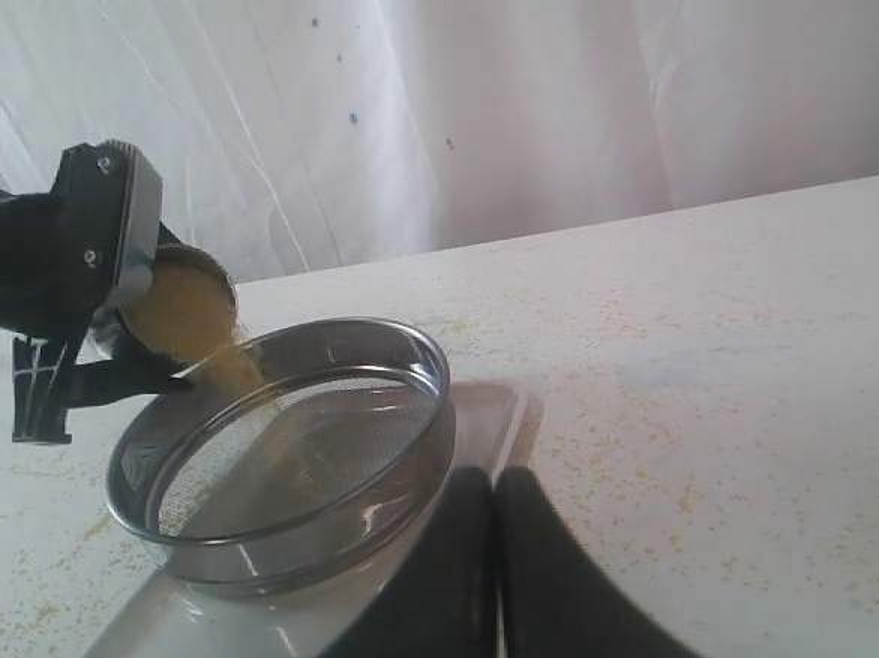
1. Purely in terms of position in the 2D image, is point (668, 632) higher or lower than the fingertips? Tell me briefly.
Point (668, 632) is lower in the 2D image.
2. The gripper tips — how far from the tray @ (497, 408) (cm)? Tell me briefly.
37.4cm, roughly.
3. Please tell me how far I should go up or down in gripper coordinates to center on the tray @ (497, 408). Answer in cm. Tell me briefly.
You'd move 14.8cm down.
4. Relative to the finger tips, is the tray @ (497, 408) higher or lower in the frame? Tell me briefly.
The tray @ (497, 408) is higher in the frame.
